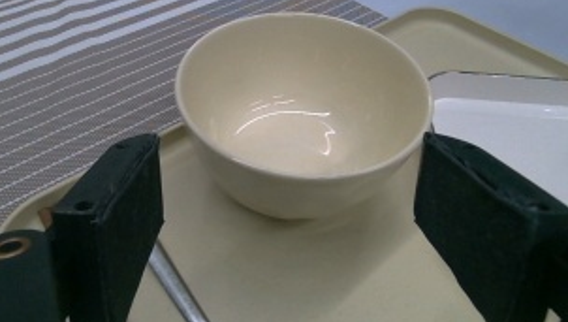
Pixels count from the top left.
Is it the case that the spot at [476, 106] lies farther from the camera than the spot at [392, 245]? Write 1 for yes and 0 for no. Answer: 1
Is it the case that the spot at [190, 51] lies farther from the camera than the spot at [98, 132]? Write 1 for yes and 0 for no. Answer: 0
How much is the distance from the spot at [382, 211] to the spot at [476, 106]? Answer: About 12.3 cm.
